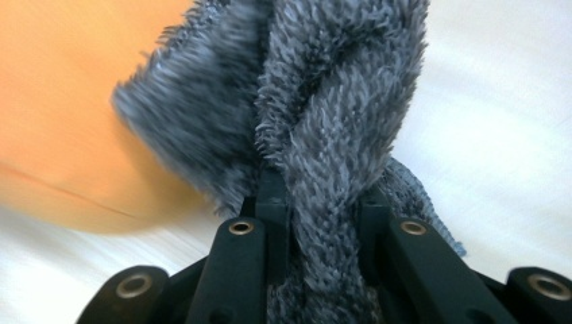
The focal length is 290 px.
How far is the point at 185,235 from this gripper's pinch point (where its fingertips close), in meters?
0.087

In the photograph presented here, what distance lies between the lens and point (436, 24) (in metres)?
0.196

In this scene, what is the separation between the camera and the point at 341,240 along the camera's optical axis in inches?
2.95

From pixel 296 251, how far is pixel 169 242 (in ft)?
0.350

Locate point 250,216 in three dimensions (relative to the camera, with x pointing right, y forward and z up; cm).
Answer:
(-1.0, 8.0, -1.5)

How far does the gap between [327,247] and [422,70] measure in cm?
15.6

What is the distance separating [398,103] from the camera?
0.075m

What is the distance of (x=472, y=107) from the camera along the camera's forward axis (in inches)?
6.92

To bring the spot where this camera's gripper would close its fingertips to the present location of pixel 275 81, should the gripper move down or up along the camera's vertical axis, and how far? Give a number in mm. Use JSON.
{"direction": "up", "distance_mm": 28}

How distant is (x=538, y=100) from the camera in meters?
0.175

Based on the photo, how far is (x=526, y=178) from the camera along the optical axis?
161 mm

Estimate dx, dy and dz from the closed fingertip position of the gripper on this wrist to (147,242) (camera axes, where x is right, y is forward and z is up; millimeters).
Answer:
(-85, 48, -38)

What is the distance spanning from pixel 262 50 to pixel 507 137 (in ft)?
0.531

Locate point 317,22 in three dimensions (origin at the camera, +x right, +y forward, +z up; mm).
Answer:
(8, 70, 33)

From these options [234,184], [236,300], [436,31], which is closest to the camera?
[236,300]

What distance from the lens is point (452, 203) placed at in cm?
15.9

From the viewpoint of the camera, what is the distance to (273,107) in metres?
0.081

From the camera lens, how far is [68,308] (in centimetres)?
15.2

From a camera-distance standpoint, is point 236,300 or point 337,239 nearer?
point 236,300

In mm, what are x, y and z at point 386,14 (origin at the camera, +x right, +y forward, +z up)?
(24, 69, 35)

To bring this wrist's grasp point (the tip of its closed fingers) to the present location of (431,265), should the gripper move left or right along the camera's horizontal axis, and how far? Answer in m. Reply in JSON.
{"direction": "right", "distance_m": 0.020}

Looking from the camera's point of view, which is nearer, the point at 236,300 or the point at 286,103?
the point at 236,300

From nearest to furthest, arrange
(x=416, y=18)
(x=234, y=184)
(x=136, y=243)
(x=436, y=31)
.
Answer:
(x=416, y=18) < (x=234, y=184) < (x=136, y=243) < (x=436, y=31)

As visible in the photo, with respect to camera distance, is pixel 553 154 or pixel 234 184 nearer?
pixel 234 184

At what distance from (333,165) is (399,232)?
0.073ft
